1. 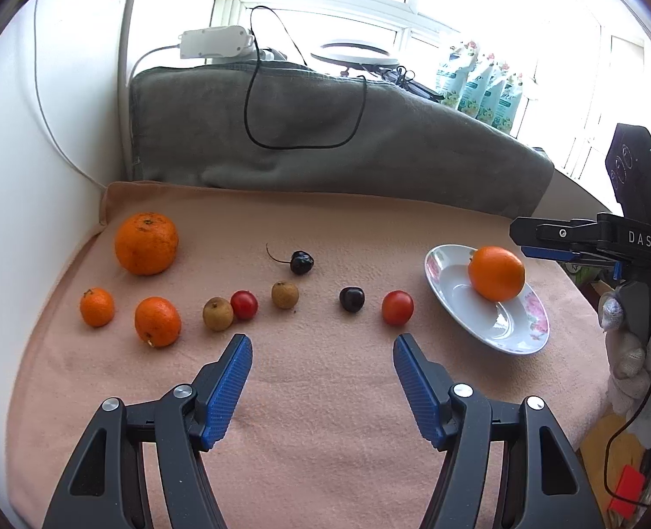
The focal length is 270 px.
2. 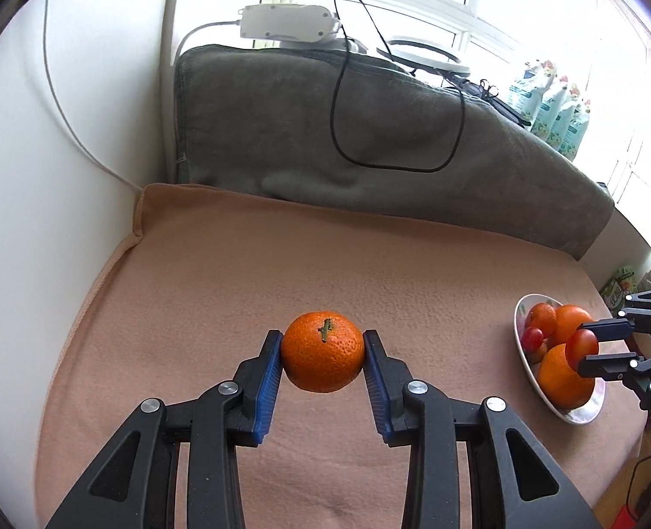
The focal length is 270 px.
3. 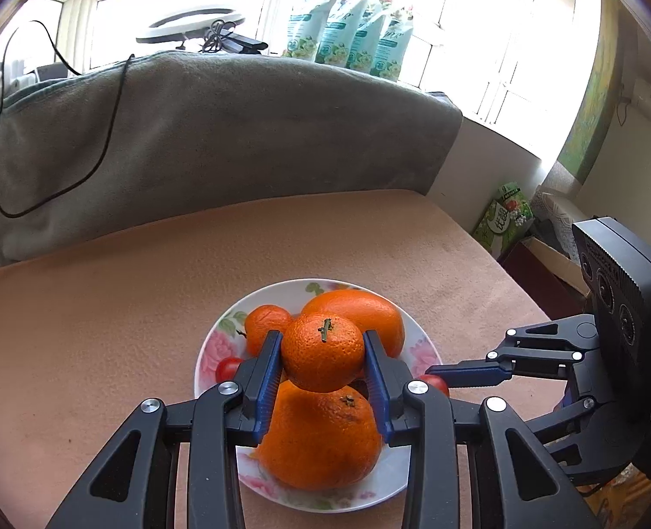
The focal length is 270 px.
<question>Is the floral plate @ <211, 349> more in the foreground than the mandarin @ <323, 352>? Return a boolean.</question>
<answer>False</answer>
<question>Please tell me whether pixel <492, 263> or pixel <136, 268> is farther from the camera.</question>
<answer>pixel <492, 263></answer>
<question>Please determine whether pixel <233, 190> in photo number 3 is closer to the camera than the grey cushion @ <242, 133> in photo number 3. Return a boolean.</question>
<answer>False</answer>
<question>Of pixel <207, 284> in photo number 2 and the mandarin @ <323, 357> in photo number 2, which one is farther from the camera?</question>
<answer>pixel <207, 284> in photo number 2</answer>
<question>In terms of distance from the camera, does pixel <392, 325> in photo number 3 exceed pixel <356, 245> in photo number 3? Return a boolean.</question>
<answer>False</answer>
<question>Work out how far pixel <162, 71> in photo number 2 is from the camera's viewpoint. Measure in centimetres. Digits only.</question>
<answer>20.7</answer>
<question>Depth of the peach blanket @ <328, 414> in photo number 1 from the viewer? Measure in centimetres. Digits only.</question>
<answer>16.7</answer>
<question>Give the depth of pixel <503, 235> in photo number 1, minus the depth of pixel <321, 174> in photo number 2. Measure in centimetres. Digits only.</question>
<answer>13.8</answer>
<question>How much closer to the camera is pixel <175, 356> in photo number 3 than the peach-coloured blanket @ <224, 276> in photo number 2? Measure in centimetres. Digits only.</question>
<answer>6.2</answer>
